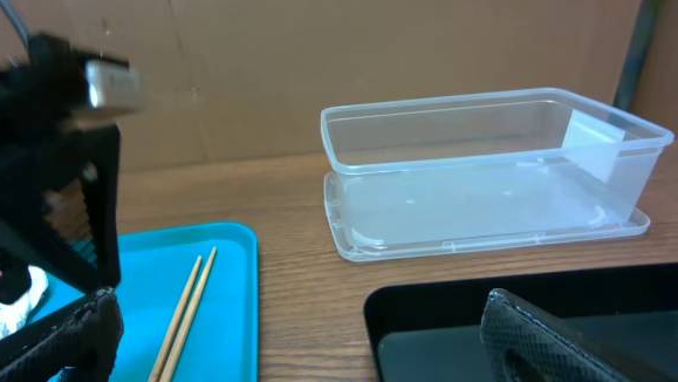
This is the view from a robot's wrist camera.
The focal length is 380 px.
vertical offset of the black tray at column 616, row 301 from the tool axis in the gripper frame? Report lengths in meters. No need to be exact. 0.15m down
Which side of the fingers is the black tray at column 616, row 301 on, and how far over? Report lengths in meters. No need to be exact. 0.25m to the right
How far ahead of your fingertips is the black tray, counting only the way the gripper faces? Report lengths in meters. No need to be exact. around 0.16m
